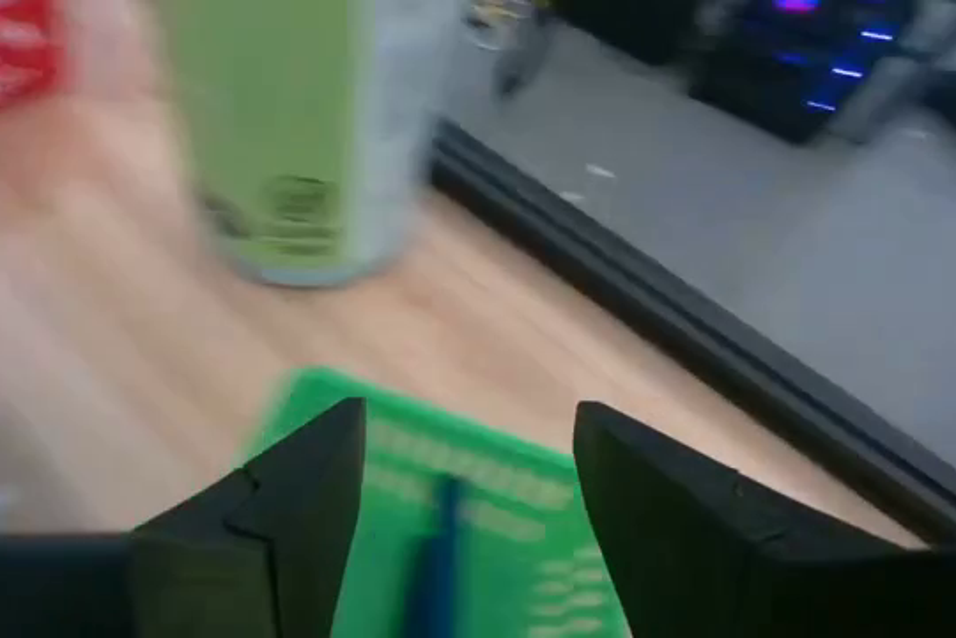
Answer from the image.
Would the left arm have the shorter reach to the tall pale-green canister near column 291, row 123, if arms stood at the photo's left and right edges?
Yes.
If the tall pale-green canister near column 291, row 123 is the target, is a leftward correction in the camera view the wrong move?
No.
